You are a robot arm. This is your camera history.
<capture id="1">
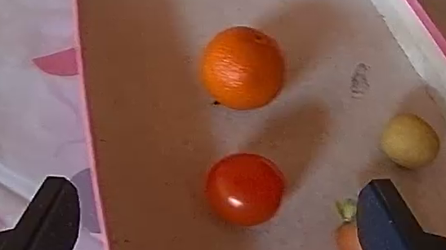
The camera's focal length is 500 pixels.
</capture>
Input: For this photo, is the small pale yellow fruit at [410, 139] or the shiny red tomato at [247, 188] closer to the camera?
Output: shiny red tomato
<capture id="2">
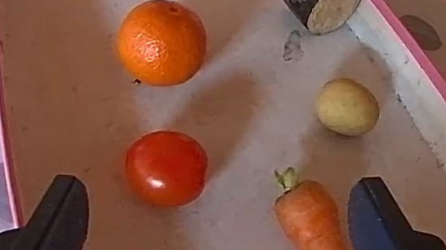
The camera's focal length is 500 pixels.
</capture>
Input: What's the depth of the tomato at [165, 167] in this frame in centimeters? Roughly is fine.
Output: 17
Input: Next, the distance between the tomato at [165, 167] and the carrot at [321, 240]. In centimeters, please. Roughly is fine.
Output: 6
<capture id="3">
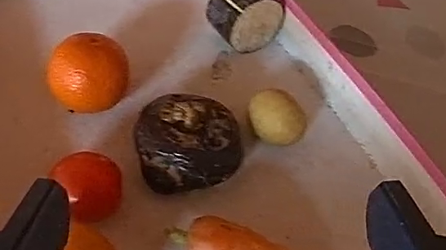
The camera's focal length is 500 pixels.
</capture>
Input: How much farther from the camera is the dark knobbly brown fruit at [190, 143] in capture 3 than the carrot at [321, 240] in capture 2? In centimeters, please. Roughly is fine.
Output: 3
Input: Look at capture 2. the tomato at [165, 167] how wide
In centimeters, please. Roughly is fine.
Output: 3
